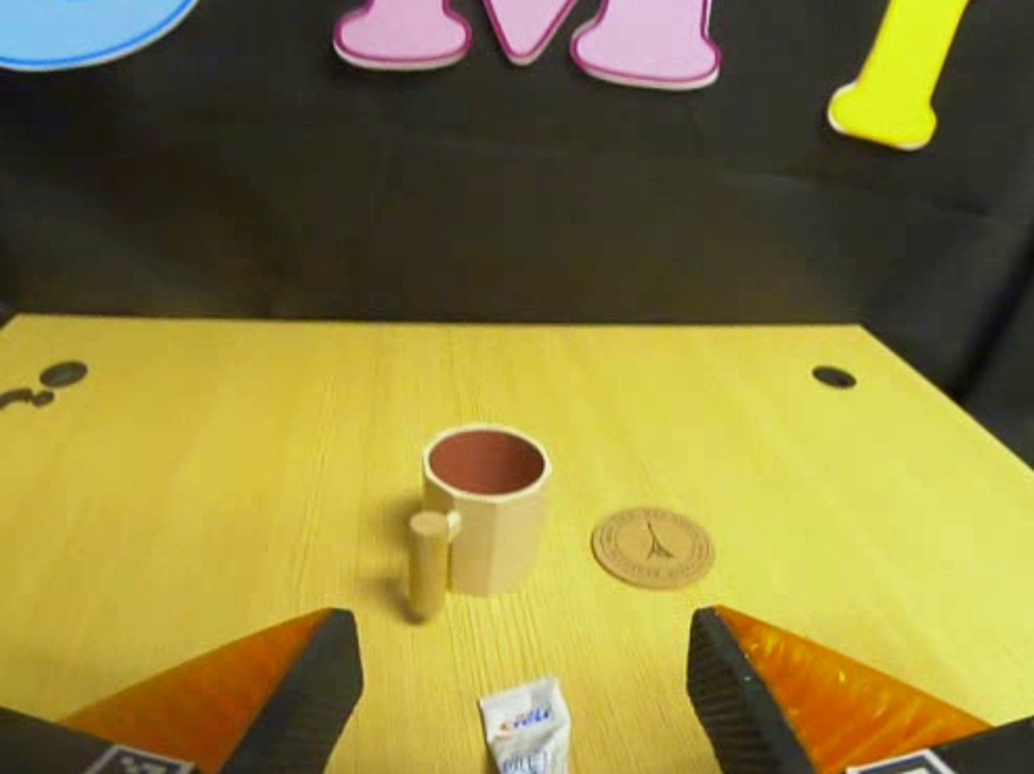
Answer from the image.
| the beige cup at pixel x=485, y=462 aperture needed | 2.6 inches |
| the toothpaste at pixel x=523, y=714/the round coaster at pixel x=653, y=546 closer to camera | the toothpaste |
